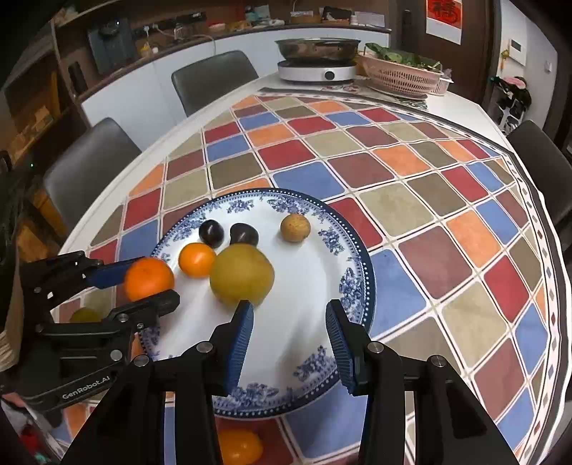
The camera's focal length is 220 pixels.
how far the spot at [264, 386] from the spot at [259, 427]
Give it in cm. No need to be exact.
4 cm
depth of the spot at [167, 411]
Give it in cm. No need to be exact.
12 cm
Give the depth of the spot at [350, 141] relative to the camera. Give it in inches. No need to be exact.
12 in
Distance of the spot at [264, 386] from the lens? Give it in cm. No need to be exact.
13 cm
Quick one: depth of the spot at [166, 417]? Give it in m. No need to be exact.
0.12 m
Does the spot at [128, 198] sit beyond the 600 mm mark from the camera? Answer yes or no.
No
